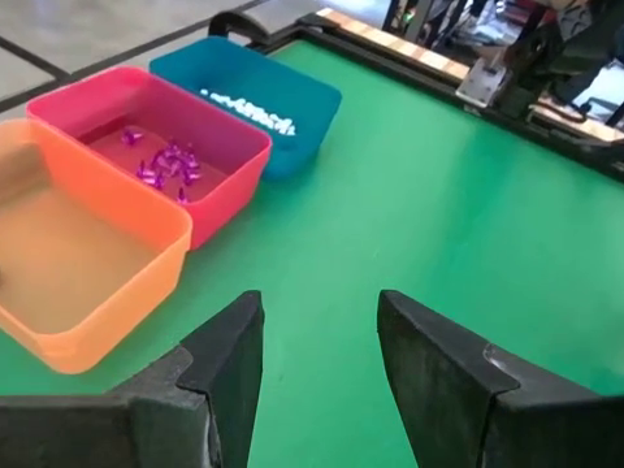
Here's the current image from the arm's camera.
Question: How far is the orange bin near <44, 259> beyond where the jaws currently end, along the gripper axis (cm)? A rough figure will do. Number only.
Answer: 22

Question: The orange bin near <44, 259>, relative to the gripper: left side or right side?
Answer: left

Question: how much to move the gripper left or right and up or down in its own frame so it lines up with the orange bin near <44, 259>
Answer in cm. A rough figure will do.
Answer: left 21; down 8

